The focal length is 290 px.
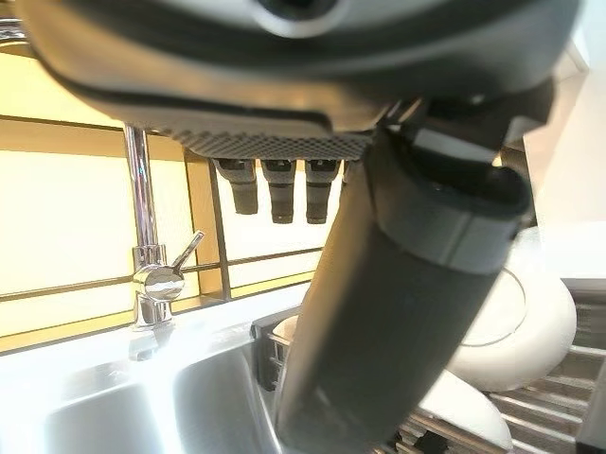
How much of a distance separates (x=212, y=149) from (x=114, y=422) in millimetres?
360

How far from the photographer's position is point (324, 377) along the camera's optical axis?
72mm

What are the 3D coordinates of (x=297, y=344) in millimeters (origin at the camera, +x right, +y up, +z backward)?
(-4, -28, -79)

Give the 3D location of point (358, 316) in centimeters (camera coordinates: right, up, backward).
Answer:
(1.0, -1.6, -6.4)

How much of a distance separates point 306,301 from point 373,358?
2.2cm

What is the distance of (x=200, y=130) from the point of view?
2.61 inches

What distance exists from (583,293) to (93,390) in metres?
0.537

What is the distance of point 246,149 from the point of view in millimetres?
81

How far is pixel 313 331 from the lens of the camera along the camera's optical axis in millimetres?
73

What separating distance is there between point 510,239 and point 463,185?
0.014 meters

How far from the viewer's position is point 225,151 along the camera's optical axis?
0.268ft

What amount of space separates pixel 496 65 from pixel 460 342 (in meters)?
0.056

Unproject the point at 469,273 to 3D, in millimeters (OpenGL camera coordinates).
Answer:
(30, -6, -56)

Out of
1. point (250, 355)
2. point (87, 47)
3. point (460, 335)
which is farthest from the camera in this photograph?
point (250, 355)

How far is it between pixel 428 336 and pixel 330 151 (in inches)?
2.06

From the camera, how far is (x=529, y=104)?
0.164 feet

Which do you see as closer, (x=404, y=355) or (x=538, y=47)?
(x=538, y=47)

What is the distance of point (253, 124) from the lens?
63 millimetres

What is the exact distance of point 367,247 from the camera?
0.197 ft

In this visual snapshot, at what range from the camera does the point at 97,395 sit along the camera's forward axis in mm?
301

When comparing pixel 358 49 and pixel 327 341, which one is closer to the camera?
pixel 358 49

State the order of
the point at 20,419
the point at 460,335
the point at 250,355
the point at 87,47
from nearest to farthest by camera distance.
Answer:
the point at 87,47
the point at 460,335
the point at 20,419
the point at 250,355
